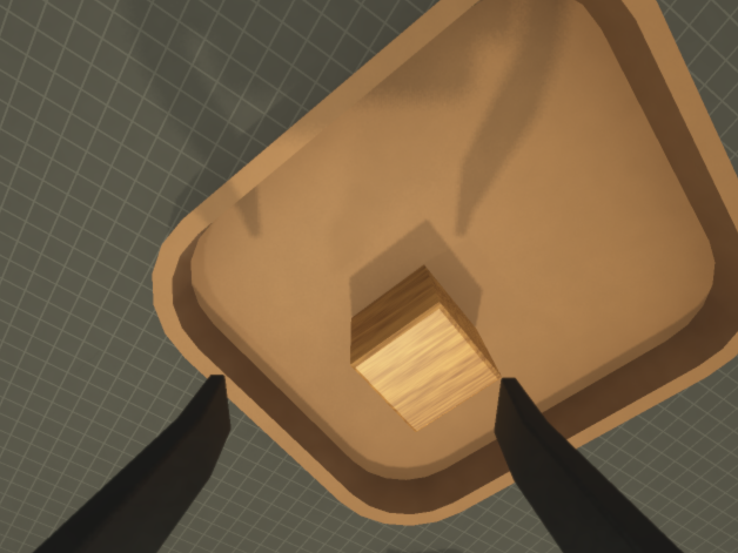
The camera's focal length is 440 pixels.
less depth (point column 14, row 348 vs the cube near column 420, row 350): The cube near column 420, row 350
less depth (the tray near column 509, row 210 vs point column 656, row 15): Point column 656, row 15
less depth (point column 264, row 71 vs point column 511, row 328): Point column 264, row 71
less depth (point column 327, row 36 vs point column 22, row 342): Point column 327, row 36
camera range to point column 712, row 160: 15.0 cm
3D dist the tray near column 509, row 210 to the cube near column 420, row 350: 6.7 cm
